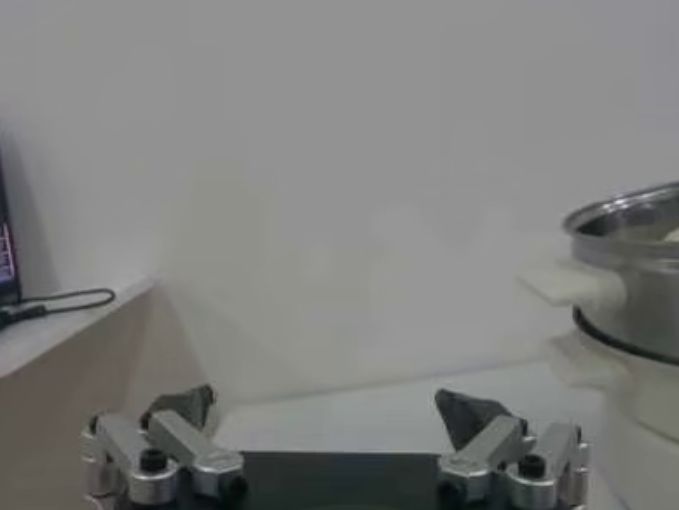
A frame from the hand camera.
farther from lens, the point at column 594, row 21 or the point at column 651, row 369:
the point at column 594, row 21
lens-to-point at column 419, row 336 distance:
29.9 in
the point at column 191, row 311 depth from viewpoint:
31.1 in
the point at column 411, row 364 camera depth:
30.1 in
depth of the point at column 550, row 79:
27.5 in
